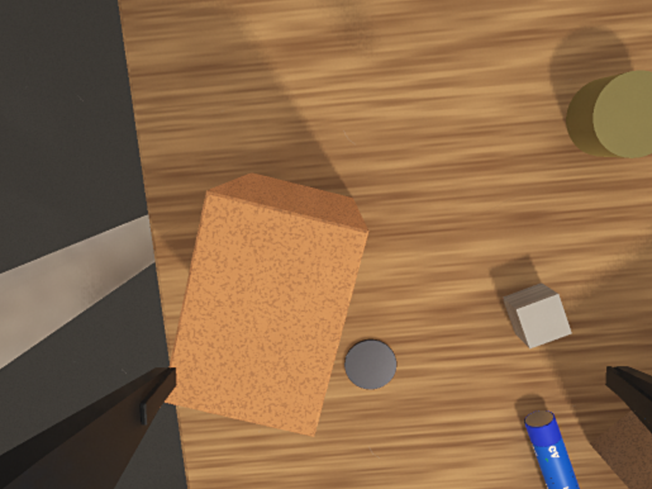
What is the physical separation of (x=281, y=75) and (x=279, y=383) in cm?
14.0

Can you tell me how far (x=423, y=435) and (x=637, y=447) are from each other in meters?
0.095

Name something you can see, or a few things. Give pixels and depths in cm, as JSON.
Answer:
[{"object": "block", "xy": [537, 314], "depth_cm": 24.4}, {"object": "battery", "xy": [555, 463], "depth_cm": 26.3}, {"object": "coin", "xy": [370, 364], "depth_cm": 26.7}, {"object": "box", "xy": [266, 302], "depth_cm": 16.2}, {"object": "cylinder", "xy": [623, 115], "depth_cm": 22.3}]

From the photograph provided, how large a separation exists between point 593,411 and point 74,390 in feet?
3.985

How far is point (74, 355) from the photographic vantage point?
48.27 inches

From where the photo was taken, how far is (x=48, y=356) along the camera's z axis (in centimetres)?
122.7

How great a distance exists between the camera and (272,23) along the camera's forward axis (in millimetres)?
241

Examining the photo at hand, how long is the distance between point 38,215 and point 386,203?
1.114 metres

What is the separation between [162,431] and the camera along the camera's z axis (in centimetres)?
125.8

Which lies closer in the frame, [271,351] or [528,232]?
[271,351]

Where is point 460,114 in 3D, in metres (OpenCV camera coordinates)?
(0.060, -0.058, 0.248)

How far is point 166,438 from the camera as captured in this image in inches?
49.67

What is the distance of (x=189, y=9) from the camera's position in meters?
0.240

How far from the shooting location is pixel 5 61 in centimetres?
111.4

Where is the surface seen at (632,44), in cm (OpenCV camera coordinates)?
(13.4, -8.7, 24.2)

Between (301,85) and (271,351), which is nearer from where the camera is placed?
(271,351)

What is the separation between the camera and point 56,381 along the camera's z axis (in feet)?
4.060
